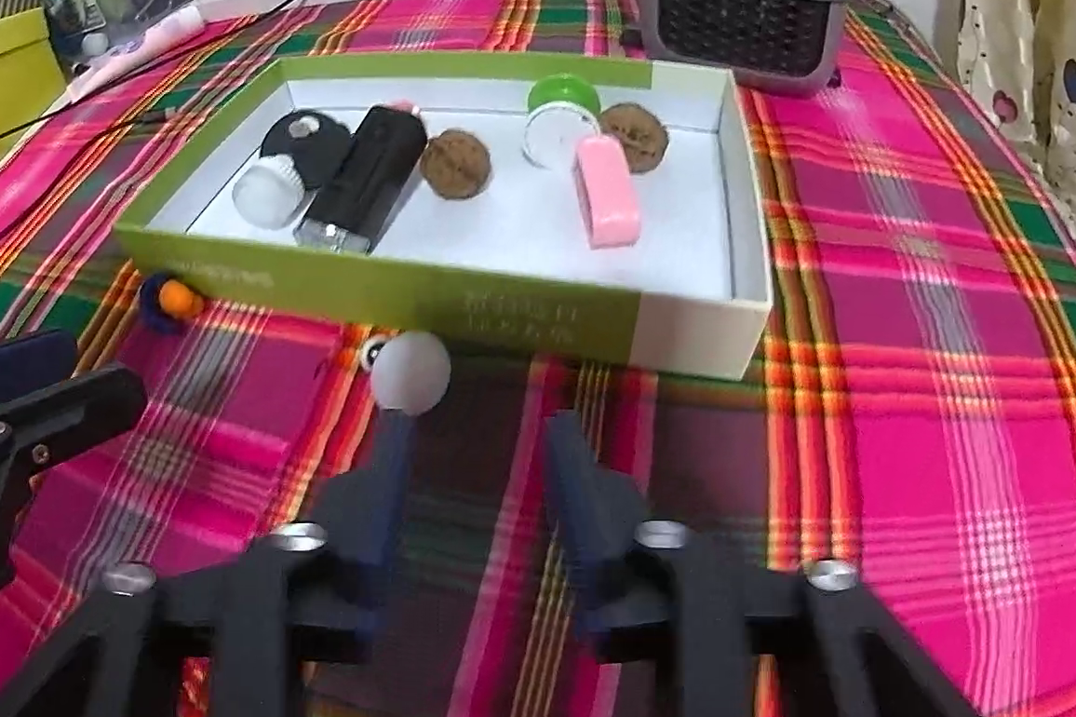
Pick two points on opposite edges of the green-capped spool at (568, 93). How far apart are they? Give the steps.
Physical size ≈ 3.0 cm
Edges: (530, 90), (598, 97)
Size in the image = √((598 - 530)² + (97 - 90)²) = 68 px
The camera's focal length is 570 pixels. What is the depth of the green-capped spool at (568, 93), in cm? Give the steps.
Depth = focal length · physical size / size in the image = 570 · 3.0 / 68 = 25.1 cm
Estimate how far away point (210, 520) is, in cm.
15.1
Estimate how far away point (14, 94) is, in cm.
38.7
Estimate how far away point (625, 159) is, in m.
0.230
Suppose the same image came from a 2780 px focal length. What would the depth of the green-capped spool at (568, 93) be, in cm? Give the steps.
Depth = focal length · physical size / size in the image = 2780 · 3.0 / 68 = 122.6 cm
